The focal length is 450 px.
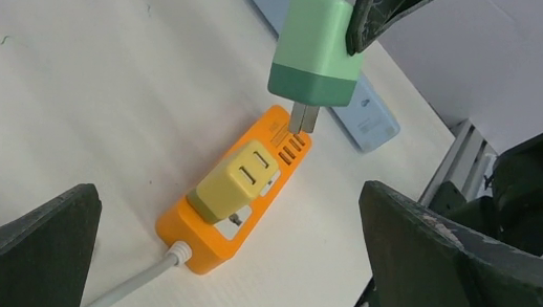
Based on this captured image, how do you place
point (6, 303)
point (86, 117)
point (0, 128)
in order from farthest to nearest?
point (86, 117) → point (0, 128) → point (6, 303)

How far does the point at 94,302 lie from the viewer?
0.24 meters

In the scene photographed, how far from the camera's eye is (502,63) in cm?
68.9

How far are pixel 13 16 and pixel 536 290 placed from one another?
0.34 metres

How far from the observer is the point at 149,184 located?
12.03 inches

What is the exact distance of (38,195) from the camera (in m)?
0.25

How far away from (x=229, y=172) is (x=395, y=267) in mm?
146

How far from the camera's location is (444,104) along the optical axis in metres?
0.75

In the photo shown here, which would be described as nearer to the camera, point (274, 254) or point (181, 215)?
point (181, 215)

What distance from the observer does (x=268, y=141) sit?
1.179ft

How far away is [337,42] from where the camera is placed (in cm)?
18.7

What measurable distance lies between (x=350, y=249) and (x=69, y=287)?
0.32 m

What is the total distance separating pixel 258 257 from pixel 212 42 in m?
0.21

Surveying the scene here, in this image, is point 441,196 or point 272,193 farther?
point 441,196

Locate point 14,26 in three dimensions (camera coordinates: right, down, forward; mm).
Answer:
(-178, -87, 295)

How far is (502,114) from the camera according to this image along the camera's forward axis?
718 mm

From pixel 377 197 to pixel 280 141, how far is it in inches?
9.33

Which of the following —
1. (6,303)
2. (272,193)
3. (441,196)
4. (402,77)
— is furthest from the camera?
(402,77)

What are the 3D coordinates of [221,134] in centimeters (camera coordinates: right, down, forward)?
(-4.2, -1.6, 37.4)

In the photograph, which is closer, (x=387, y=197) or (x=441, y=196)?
(x=387, y=197)

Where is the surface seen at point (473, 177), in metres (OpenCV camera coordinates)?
(0.275, 0.033, 0.645)

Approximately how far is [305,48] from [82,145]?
17.4 centimetres

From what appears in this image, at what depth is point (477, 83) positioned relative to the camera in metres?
0.72
